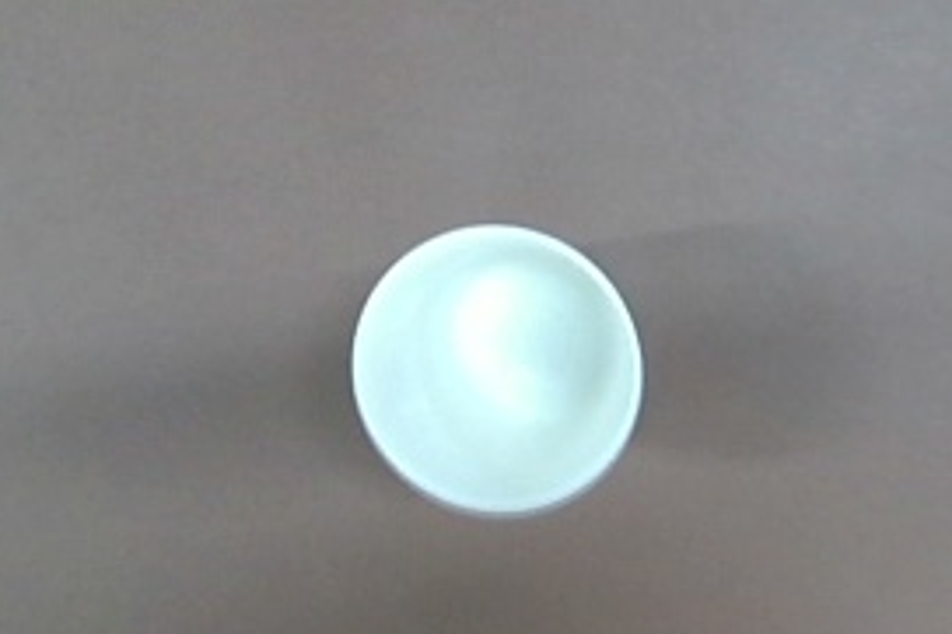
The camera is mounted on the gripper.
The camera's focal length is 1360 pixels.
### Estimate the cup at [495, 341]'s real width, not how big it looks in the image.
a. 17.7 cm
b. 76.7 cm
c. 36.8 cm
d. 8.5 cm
d

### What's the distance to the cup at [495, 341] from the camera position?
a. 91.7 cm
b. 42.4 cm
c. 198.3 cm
b

